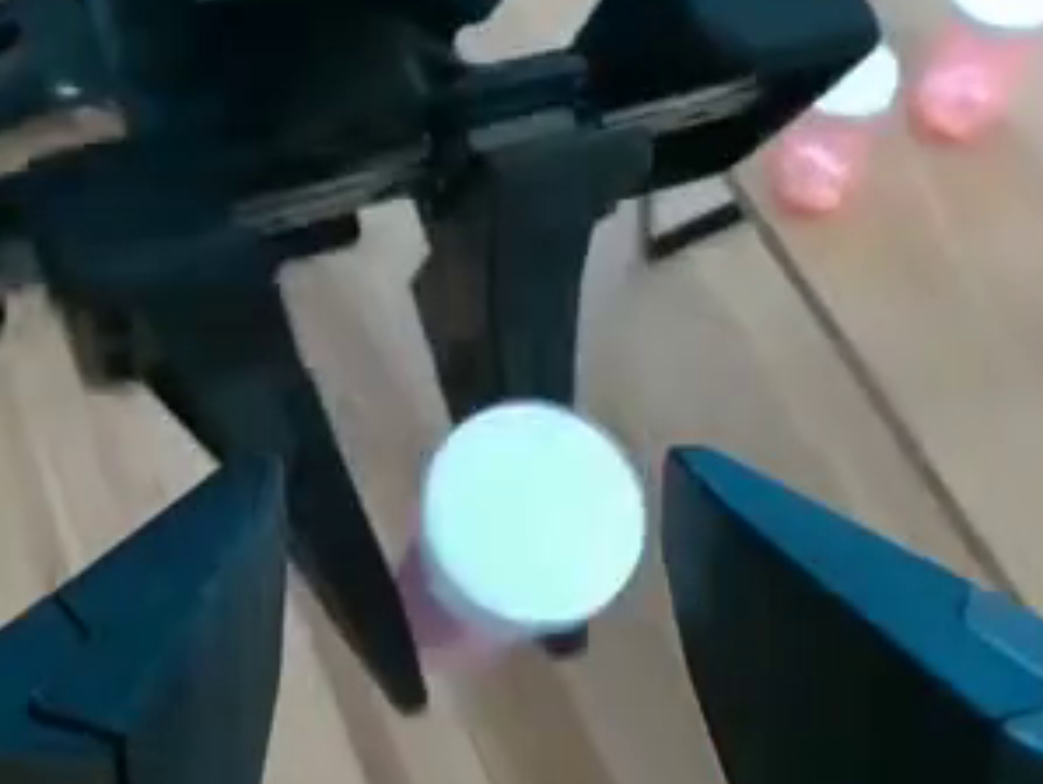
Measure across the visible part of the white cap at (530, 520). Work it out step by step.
Real span ≈ 2.6 cm
Opposite edges: (483, 615), (581, 418)
Span in pixels = √((581 − 483)² + (615 − 418)²) = 220 px
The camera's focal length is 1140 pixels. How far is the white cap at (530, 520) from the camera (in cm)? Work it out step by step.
Distance from the camera = focal length × real span / span in pixels = 1140 × 2.6 / 220 = 13.5 cm
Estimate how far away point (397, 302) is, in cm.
52.7
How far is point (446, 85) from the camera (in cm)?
18.0
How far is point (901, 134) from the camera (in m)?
0.352
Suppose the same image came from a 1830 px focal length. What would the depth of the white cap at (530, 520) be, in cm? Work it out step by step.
Distance from the camera = focal length × real span / span in pixels = 1830 × 2.6 / 220 = 21.6 cm
